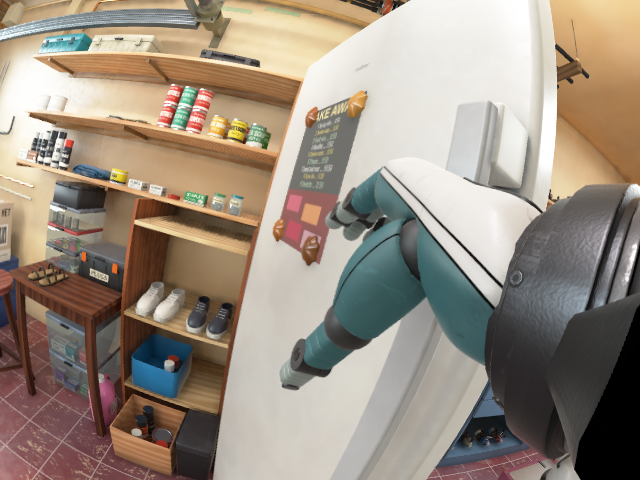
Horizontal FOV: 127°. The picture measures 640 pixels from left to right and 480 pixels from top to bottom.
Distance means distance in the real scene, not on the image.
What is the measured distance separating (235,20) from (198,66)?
0.55 m

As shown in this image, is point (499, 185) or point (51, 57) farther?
point (51, 57)

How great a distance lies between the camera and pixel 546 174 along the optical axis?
207 millimetres

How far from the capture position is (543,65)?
185 mm

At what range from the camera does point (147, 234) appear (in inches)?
46.45

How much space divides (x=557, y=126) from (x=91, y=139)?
11.353ft

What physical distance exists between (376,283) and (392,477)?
296mm

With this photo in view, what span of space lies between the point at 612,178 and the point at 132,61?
13.673 feet

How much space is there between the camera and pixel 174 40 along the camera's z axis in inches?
52.23

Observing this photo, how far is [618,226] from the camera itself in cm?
3.0

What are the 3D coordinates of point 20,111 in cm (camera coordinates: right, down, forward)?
(-234.2, -100.5, 119.4)

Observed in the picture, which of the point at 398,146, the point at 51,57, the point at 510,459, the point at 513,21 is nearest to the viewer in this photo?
the point at 513,21

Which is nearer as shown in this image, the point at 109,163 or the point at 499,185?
the point at 499,185

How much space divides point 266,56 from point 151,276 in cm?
138.5

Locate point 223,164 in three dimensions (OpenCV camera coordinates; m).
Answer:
(-0.526, -0.412, 1.474)

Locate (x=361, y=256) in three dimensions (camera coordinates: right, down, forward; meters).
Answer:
(0.014, 0.006, 0.096)

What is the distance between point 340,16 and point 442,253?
1900 mm

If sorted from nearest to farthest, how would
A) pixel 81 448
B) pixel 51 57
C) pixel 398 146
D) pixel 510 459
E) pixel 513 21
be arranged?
pixel 513 21
pixel 398 146
pixel 81 448
pixel 51 57
pixel 510 459

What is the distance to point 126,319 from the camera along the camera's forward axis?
1091mm

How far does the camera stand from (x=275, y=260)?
2.138 ft

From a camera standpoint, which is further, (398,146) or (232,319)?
(232,319)

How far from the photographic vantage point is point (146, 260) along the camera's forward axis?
1227 mm

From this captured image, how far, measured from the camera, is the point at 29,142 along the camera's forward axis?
4.109 ft
